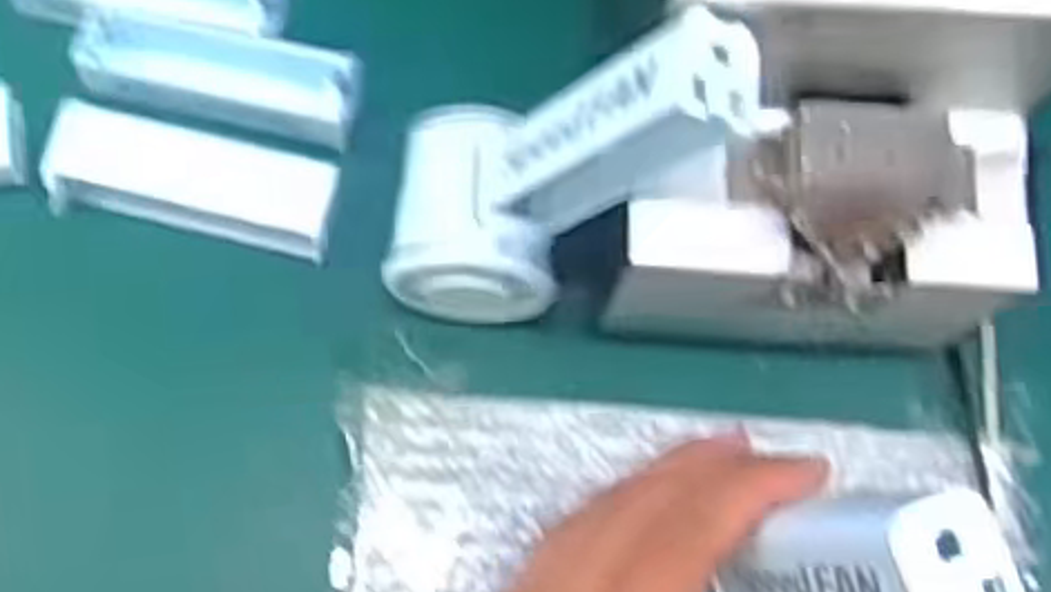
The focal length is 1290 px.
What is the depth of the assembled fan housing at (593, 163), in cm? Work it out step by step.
Edges: (382, 277), (785, 115)
Real size ≈ 13.6 cm
Apparent size = √((785 − 382)² + (277 − 115)²) = 434 px
Distance from the camera = focal length × real size ÷ apparent size = 1290 × 13.6 ÷ 434 = 40.4 cm
